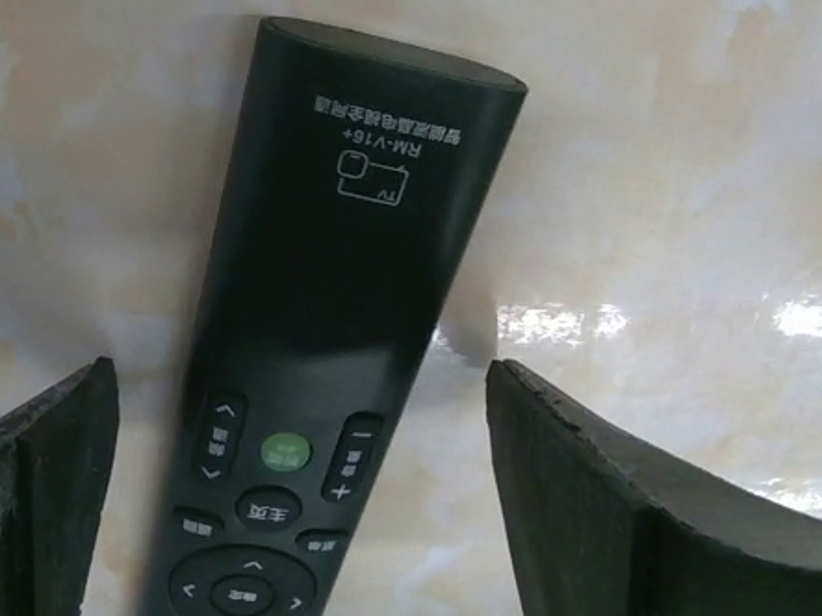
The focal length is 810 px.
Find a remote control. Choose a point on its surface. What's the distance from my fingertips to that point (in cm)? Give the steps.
Where the fingertips would meet: at (300, 376), depth ≈ 14.9 cm
Remote control: at (377, 119), depth ≈ 11.6 cm
Forward = object depth - fingertip depth = 11.6 - 14.9 = -3.3 cm
Right of the fingertips ≈ 1.2 cm
Down from the fingertips ≈ -4.1 cm
Total distance = √(forward² + right² + down²) = √((-3.3)² + 1.2² + (-4.1)²) = 5.4 cm
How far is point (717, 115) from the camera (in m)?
0.13
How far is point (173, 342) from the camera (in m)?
0.15
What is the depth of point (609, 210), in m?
0.14
